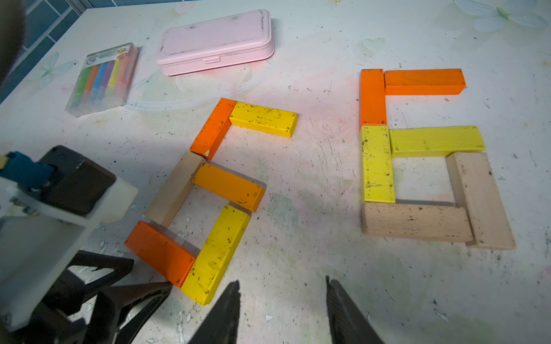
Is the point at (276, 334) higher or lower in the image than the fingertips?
lower
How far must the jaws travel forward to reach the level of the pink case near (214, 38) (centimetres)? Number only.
31.8
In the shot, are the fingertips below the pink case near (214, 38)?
yes
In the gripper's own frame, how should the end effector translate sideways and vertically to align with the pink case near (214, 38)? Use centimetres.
left: 10.8; up: 13.8
